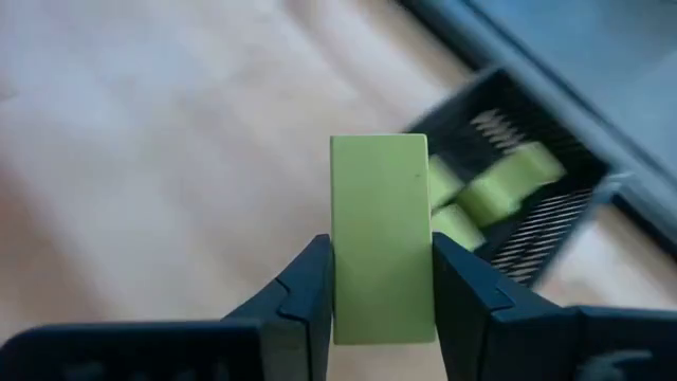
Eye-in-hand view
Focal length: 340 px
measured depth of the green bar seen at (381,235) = 9.7 cm
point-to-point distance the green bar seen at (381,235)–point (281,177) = 15.7 cm
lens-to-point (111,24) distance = 26.9 cm
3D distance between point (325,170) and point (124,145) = 13.9 cm
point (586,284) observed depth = 24.9 cm
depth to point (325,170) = 25.0 cm
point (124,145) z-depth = 23.3 cm
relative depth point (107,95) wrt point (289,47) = -4.4 cm
